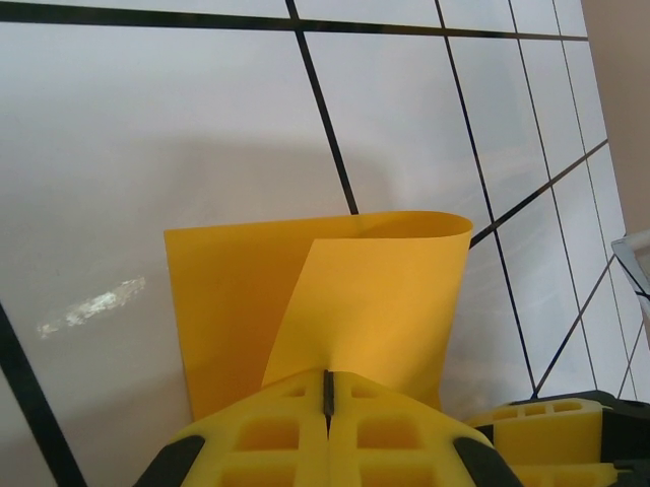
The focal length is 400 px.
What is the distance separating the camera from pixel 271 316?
11.0 centimetres

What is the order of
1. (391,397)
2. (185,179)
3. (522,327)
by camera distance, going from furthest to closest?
(522,327) → (185,179) → (391,397)

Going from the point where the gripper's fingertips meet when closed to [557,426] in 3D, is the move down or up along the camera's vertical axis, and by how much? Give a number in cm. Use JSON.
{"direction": "down", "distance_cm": 3.3}

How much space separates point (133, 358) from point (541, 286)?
238 millimetres

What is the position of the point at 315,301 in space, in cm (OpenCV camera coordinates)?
(-0.2, 1.3, 9.4)

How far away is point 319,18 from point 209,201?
0.079 m

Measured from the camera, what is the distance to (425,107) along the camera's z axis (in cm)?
17.6

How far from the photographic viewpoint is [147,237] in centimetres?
9.1

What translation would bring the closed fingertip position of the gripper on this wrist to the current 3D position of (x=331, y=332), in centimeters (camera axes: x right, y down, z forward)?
(0.1, -1.3, 0.3)

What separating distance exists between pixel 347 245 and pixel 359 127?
0.214ft

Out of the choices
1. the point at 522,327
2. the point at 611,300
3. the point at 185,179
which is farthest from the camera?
the point at 611,300

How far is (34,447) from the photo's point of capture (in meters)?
0.074

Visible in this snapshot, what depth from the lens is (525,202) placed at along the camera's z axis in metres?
0.242

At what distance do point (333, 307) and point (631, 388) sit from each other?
0.415 meters

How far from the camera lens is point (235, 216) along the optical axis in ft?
0.352

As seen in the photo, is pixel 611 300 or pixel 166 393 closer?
pixel 166 393

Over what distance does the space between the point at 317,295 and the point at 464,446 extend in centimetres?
4.4

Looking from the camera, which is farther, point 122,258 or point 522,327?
point 522,327

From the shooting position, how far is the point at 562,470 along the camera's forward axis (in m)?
0.111

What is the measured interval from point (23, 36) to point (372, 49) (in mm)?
114

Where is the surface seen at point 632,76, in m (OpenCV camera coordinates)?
(0.330, -0.181, 0.425)

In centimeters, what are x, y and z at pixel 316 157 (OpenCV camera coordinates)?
(-0.2, -2.8, 12.9)

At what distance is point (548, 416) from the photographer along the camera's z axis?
149 mm

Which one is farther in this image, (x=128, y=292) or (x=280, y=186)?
(x=280, y=186)

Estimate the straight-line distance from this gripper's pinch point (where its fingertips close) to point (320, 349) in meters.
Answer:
0.010

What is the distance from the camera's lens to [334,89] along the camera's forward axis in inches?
5.42

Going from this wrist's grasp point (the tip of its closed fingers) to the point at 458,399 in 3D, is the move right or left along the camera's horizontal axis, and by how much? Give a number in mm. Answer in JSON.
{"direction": "right", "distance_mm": 57}
